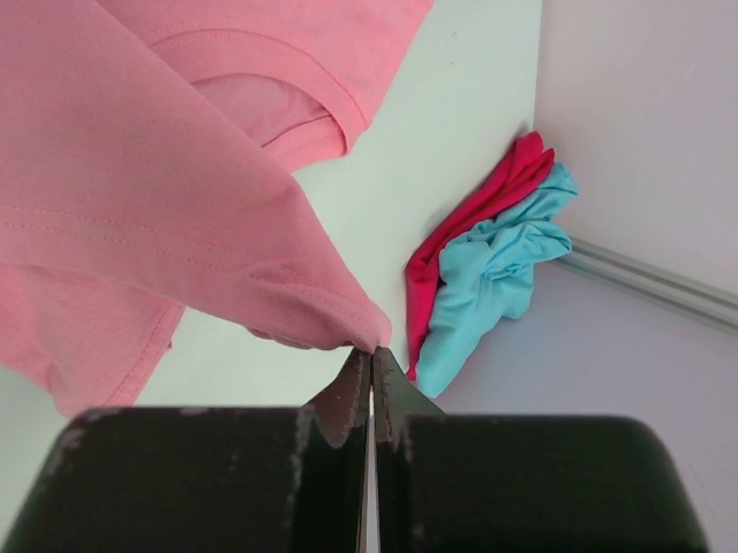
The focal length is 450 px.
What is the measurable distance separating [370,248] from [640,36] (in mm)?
281

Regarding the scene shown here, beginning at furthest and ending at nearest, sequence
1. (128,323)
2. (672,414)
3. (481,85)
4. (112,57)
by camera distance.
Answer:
(672,414)
(481,85)
(128,323)
(112,57)

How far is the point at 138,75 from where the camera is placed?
167 millimetres

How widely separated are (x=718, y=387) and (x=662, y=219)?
0.179 m

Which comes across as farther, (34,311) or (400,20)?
(400,20)

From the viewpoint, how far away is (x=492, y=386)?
511 millimetres

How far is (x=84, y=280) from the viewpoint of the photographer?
0.177 metres

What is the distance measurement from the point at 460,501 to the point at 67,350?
0.200 m

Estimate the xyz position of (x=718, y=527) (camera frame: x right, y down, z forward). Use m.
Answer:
(0.296, 0.212, 0.384)

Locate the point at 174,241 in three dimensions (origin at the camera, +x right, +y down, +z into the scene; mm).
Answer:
(-80, -16, 180)

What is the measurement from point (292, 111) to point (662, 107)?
0.340 m

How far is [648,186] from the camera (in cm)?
45.1

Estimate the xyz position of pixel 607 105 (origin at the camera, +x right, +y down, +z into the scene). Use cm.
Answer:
(22.0, -16.5, 42.1)

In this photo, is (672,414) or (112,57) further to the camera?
(672,414)

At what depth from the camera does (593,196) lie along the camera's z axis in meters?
0.504

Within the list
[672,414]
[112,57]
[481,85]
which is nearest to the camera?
[112,57]

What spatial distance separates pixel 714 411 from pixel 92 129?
1.803 feet

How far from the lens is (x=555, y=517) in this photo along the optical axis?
3.5 cm

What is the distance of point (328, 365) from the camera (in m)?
0.366

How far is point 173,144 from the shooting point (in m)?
0.172

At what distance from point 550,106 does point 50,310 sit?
1.511 ft

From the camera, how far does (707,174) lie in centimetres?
40.5

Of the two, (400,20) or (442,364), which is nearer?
(400,20)
